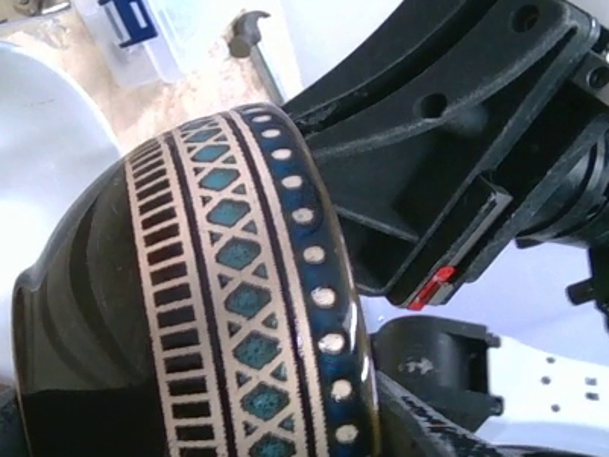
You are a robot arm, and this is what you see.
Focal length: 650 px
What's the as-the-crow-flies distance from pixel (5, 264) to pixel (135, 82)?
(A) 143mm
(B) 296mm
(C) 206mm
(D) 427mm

(A)

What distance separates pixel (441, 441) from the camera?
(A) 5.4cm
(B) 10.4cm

(B)

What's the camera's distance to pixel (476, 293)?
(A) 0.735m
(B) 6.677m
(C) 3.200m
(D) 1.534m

(A)

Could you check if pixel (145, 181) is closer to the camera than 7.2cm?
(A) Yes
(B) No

(B)

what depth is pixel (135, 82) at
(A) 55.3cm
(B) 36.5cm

(B)

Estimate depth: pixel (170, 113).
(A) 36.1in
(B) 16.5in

(B)

